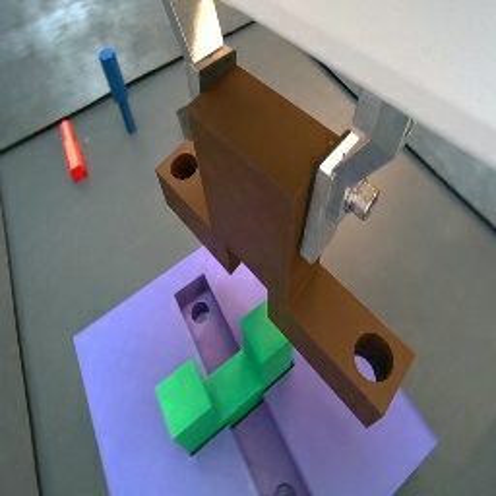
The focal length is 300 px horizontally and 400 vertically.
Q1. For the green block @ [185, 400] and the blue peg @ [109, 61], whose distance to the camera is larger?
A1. The blue peg.

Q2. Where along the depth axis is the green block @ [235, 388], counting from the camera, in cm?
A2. Approximately 25.2 cm.

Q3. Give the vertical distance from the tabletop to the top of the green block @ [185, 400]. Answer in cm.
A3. Approximately 10.8 cm.

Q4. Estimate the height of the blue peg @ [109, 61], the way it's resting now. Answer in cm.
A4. Approximately 10.0 cm.

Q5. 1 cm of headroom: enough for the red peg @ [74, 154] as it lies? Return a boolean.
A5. False

